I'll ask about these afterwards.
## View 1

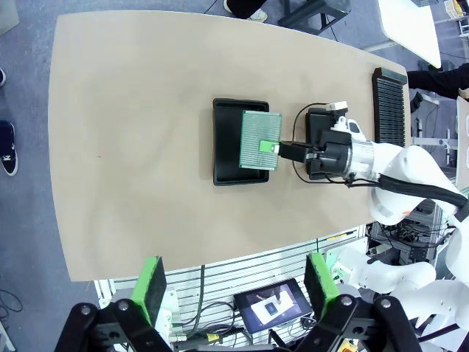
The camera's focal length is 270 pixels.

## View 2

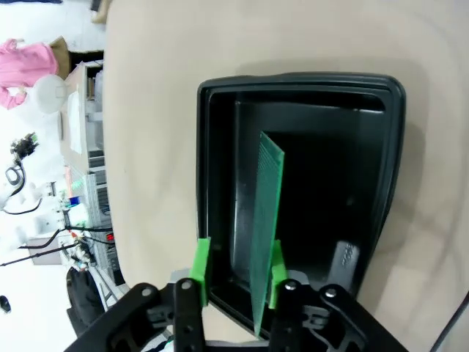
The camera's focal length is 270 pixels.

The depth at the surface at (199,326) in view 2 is 81 millimetres.
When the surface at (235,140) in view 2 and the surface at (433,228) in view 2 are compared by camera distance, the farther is the surface at (235,140) in view 2.
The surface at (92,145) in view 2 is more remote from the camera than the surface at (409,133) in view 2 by 1204 millimetres.
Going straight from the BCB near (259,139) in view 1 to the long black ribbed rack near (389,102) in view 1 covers 581 millimetres.
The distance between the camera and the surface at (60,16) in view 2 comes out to 2011 millimetres.
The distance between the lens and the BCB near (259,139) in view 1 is 544 millimetres.
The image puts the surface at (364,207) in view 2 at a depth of 140 millimetres.
